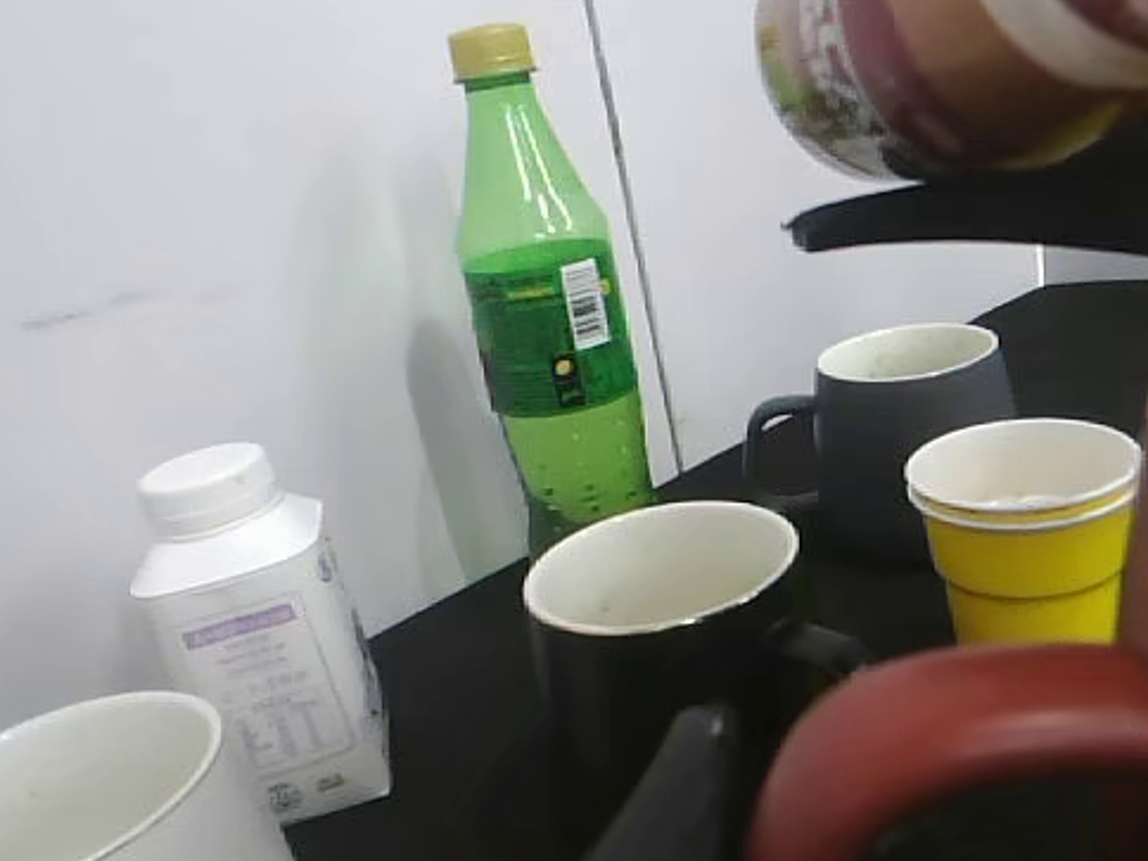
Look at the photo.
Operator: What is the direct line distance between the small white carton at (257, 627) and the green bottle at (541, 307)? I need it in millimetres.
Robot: It's about 156 millimetres.
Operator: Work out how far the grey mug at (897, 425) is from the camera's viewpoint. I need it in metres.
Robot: Its depth is about 0.464 metres.
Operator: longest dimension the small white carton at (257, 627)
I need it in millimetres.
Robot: 125 millimetres end to end.
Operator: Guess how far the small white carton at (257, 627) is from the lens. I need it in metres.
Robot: Approximately 0.363 metres.
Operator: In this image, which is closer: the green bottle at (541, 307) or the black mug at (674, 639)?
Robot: The black mug is closer to the camera.
